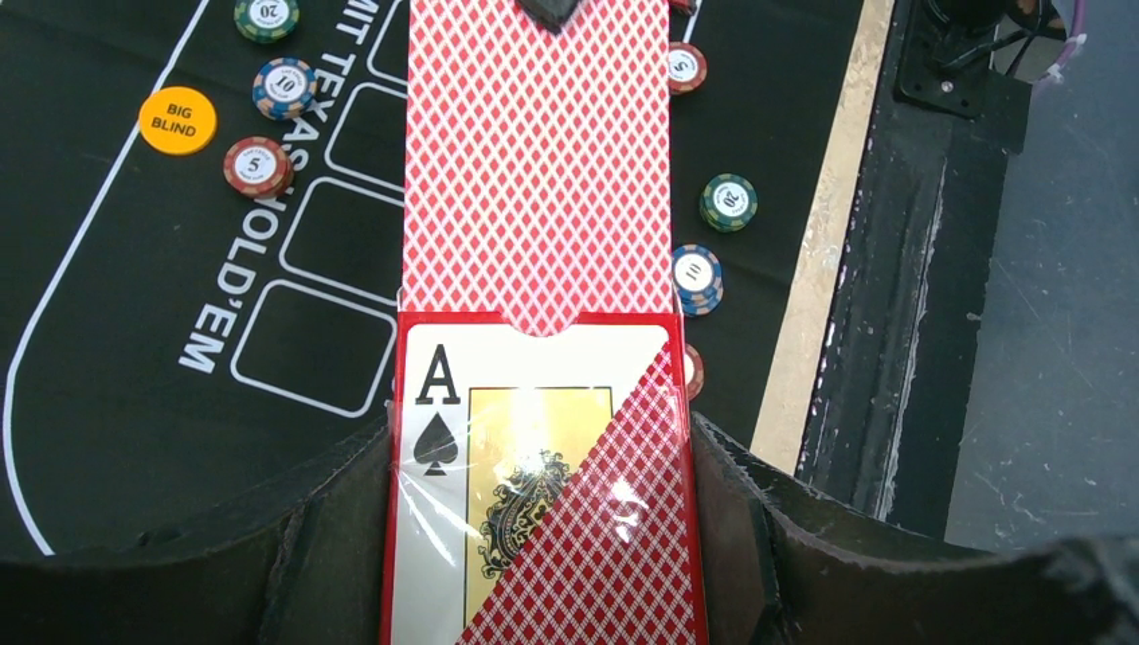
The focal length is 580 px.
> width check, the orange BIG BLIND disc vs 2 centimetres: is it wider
yes
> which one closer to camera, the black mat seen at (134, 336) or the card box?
the card box
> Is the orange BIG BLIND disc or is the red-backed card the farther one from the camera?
the orange BIG BLIND disc
